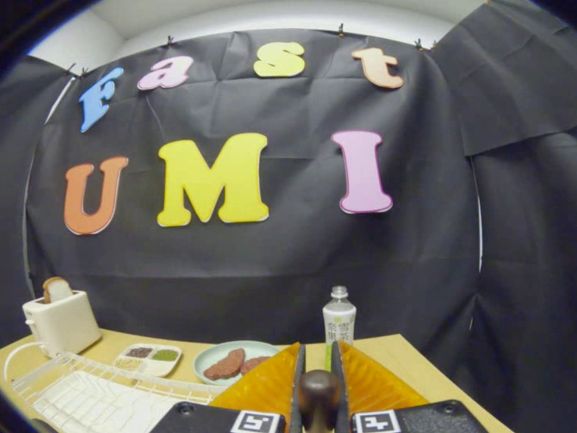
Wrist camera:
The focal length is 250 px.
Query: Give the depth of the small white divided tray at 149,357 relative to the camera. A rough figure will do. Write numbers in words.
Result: Forty-three centimetres
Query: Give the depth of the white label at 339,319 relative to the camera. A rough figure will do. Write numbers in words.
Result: Thirty-eight centimetres
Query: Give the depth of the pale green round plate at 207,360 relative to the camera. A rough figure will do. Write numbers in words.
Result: Forty-four centimetres
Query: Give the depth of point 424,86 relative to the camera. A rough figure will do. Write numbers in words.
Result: Seventy-nine centimetres
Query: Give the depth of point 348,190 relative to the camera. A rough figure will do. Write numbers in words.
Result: Seventy-two centimetres
